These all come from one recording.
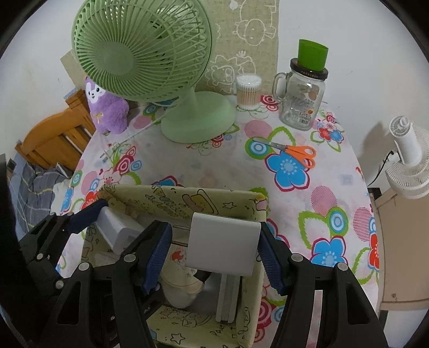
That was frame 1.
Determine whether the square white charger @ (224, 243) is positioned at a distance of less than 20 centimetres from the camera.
yes

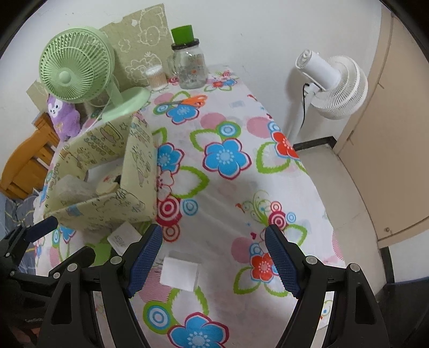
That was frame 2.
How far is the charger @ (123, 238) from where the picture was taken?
20.1 centimetres

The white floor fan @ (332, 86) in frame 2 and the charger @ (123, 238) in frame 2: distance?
71.5 centimetres

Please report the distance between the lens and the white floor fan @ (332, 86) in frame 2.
38.8 centimetres

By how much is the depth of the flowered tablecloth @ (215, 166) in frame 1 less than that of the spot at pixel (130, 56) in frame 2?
7.4 centimetres

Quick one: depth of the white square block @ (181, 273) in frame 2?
17.8 centimetres

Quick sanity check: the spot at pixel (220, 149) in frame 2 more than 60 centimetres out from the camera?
no

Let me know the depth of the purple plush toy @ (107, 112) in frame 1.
32.4 centimetres

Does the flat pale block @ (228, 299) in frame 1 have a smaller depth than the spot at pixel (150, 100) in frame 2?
yes

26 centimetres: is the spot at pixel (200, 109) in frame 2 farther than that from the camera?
yes

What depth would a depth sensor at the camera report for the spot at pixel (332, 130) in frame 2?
98.4 centimetres

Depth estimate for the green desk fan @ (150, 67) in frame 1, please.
14.4 centimetres

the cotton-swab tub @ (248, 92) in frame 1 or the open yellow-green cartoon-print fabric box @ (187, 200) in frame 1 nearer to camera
the open yellow-green cartoon-print fabric box

